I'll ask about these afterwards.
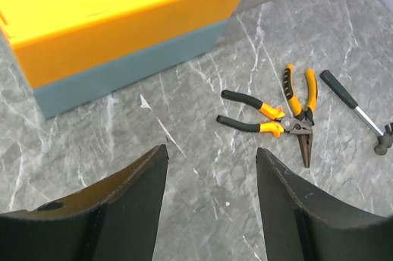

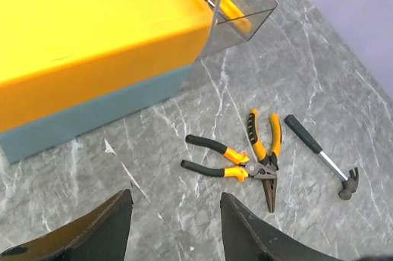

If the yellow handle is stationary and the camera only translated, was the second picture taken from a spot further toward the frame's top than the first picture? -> Yes
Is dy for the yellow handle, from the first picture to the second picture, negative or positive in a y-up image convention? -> Negative
